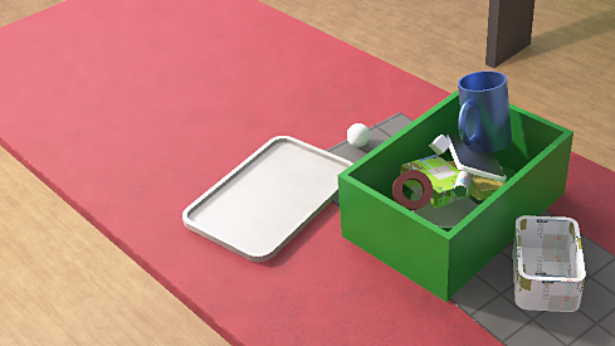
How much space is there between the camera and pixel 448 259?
109.6 centimetres

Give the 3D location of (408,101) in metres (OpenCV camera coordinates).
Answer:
(0.184, -0.131, 1.522)

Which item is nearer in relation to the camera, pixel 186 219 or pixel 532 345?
pixel 532 345

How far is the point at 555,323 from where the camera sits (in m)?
1.101

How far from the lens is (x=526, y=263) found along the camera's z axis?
3.885 feet

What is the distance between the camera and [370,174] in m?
1.231

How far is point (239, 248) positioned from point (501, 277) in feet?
1.248

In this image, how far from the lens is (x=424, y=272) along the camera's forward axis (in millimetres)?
1152

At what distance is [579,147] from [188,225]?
6.138 feet

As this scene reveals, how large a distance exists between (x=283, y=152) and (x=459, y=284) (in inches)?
16.25

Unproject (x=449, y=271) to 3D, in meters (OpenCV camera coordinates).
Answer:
(0.190, 0.131, 1.113)

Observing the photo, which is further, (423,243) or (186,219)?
(186,219)

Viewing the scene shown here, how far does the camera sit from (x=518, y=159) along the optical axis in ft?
4.343

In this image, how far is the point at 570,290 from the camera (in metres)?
1.087

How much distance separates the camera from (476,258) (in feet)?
3.801

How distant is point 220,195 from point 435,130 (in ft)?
1.173

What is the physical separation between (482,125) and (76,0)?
1.094 meters

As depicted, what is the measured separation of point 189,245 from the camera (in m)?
1.277

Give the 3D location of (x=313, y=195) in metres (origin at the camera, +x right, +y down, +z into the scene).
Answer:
(0.010, 0.036, 1.333)

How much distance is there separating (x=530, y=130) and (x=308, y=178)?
14.21 inches
